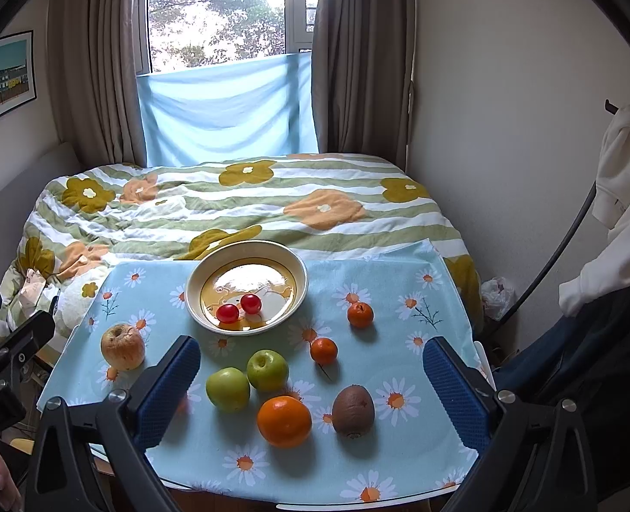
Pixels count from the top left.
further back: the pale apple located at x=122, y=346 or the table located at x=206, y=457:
pale apple
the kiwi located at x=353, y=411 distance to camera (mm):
254
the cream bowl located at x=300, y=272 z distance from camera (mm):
429
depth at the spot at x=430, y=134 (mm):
1152
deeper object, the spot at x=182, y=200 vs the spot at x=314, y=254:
spot at x=182, y=200
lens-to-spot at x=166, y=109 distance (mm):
1272
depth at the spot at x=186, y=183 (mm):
1100
